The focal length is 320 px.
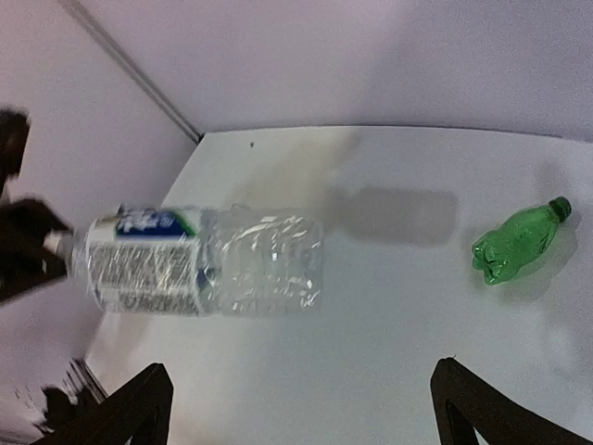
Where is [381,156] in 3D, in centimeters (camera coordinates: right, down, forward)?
(14.1, -11.0, 51.6)

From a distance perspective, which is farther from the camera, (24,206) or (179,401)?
(179,401)

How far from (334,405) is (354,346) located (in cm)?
8.1

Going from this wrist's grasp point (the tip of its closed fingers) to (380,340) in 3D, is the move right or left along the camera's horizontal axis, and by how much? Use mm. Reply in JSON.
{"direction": "right", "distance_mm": 101}

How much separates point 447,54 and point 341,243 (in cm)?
32.1

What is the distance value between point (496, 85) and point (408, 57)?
13.9 centimetres

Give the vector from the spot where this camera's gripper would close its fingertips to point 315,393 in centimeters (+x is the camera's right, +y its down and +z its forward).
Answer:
(2.1, 16.9, 27.3)

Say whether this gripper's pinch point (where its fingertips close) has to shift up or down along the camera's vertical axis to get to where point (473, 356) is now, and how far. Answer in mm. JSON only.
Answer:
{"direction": "down", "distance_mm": 103}

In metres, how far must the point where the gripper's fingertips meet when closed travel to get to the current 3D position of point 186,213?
0.119

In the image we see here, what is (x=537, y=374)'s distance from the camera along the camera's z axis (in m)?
0.254

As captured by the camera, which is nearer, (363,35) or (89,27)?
(363,35)

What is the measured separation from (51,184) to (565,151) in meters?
1.001

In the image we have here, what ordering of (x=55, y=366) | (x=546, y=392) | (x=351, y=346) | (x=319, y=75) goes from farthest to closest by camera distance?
(x=55, y=366) > (x=319, y=75) > (x=351, y=346) > (x=546, y=392)

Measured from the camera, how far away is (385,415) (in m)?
0.315

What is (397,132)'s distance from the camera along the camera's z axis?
52.7cm

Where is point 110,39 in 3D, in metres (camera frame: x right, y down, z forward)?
(-0.465, -0.452, 0.600)

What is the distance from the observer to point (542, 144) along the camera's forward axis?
0.381m

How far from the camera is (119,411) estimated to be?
0.062 m

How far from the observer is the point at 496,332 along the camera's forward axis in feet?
0.997

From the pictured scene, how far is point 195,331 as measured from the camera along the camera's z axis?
506mm

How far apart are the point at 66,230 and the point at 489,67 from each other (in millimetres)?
524

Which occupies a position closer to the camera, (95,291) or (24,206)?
(95,291)

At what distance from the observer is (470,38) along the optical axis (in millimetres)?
330

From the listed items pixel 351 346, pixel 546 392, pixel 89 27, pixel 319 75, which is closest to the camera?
pixel 546 392

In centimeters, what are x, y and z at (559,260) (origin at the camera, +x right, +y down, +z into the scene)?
(32.8, 4.8, 30.1)

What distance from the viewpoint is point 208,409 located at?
0.418 meters

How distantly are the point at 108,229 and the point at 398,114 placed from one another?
1.627ft
